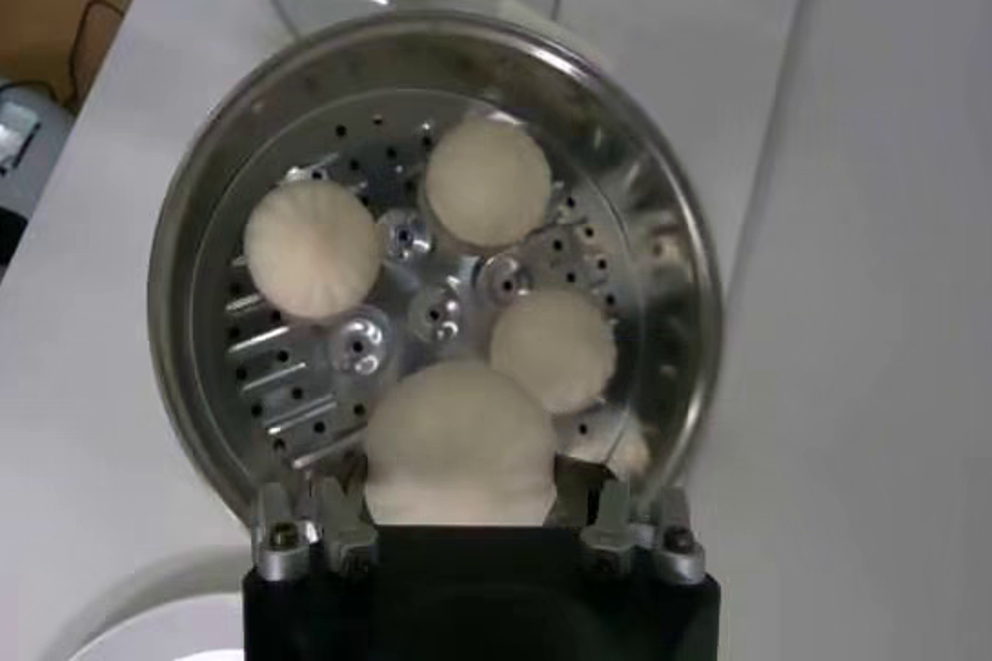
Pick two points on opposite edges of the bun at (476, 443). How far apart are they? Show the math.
Real size ~ 7.5 cm
Edge pixels: (364, 443), (556, 443)
Size in the image = 556 - 364 = 192 px
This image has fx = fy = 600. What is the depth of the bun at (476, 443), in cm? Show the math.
Distance = focal length * real size / size in the image = 600 * 7.5 / 192 = 23.4 cm
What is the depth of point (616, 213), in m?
0.384
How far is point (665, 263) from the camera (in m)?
0.338
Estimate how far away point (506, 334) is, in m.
0.343
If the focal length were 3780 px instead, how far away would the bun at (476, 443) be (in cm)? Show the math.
Distance = focal length * real size / size in the image = 3780 * 7.5 / 192 = 147.7 cm
